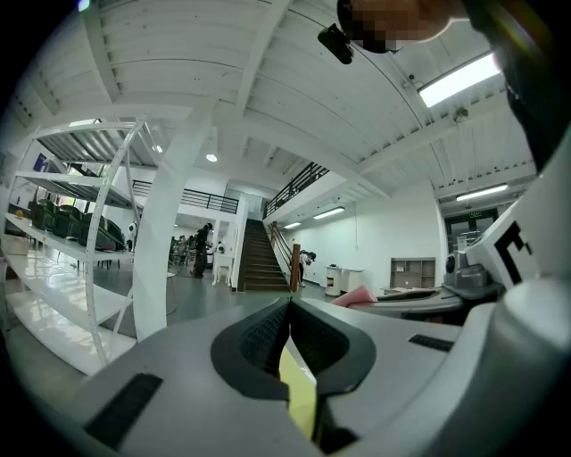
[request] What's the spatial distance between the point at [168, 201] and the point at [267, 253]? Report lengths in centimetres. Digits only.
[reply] 374.7
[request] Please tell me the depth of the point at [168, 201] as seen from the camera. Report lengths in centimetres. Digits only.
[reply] 90.3
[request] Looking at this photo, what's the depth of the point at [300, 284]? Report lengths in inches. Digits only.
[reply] 157.4
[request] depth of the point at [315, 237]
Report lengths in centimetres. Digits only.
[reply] 462.4
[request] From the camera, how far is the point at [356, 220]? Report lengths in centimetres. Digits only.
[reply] 335.1
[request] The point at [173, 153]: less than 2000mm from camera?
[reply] Yes
